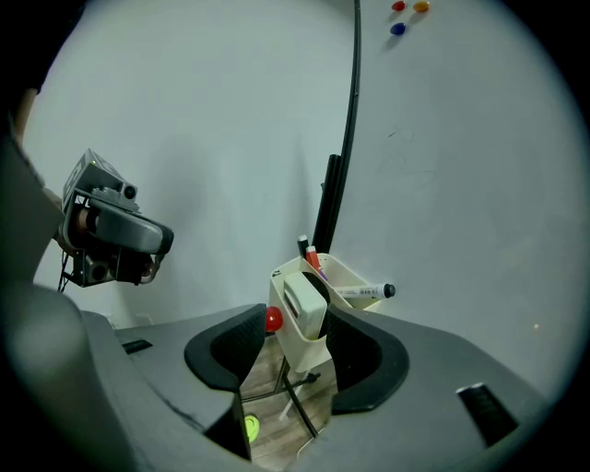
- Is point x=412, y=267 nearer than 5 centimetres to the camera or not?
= nope
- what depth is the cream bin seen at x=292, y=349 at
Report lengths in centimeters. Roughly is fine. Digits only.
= 13
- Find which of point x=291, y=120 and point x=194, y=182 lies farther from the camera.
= point x=291, y=120
